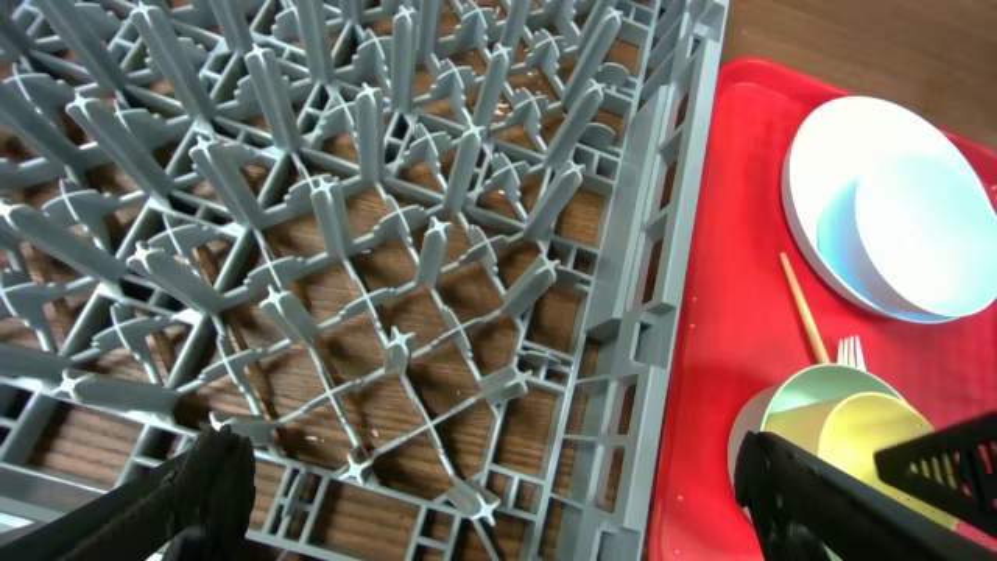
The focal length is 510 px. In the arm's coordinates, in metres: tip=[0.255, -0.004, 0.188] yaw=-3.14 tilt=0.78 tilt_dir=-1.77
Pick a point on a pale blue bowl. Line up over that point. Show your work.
Pale blue bowl: pixel (927, 234)
Spot straight below the gripper: (428, 447)
Offset right in the image ~ 0.350 m
Offset up in the image ~ 0.149 m
Image right, in the arm's axes = (cos(yaw), sin(yaw)) = (cos(-3.14), sin(-3.14)) = (-1.000, -0.002)
Image up, in the arm's axes = (-sin(yaw), cos(yaw)) = (0.002, -1.000)
Move = offset right * image right + offset up * image up = 0.350 * (-1.000, -0.002) + 0.149 * (0.002, -1.000) = (-0.350, -0.150) m
Goal = tip + move = (0.255, -0.004) + (-0.350, -0.150) = (-0.095, -0.154) m
Length of the move = sqrt((-0.350)**2 + (-0.150)**2) = 0.381 m
Already lined up (within 0.02 m)? 0.381 >= 0.02, so no
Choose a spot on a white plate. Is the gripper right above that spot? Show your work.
White plate: pixel (812, 164)
Spot straight below the gripper: (428, 447)
Offset right in the image ~ 0.280 m
Offset up in the image ~ 0.208 m
Image right, in the arm's axes = (cos(yaw), sin(yaw)) = (cos(-3.14), sin(-3.14)) = (-1.000, -0.002)
Image up, in the arm's axes = (-sin(yaw), cos(yaw)) = (0.002, -1.000)
Move = offset right * image right + offset up * image up = 0.280 * (-1.000, -0.002) + 0.208 * (0.002, -1.000) = (-0.280, -0.209) m
Goal = tip + move = (0.255, -0.004) + (-0.280, -0.209) = (-0.025, -0.213) m
Length of the move = sqrt((-0.280)**2 + (-0.209)**2) = 0.349 m
Lined up (within 0.02 m)? 0.349 >= 0.02, so no
